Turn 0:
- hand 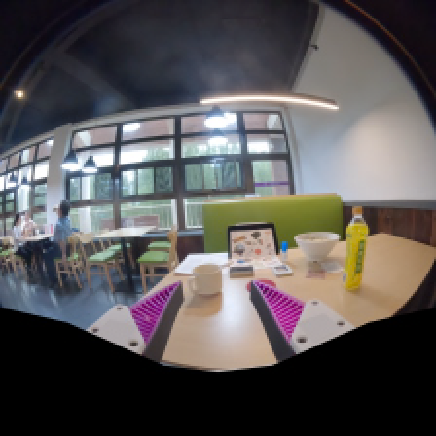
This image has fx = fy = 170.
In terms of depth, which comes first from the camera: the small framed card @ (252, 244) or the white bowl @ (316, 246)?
white bowl
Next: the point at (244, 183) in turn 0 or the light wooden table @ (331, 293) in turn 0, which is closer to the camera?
light wooden table @ (331, 293) in turn 0
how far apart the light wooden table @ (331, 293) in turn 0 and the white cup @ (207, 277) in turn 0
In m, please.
0.35
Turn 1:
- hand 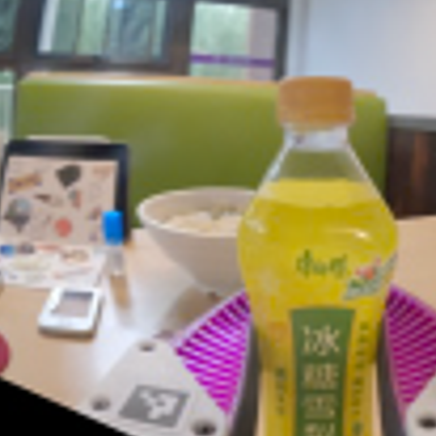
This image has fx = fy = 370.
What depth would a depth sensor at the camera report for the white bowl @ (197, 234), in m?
0.33
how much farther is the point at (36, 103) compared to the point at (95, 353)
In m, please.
0.74
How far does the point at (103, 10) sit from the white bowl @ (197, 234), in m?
2.92
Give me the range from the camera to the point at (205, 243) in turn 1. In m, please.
0.34
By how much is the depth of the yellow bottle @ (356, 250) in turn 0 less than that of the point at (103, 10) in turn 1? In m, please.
2.25
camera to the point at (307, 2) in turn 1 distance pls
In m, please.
2.57
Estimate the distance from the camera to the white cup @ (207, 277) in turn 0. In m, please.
0.44
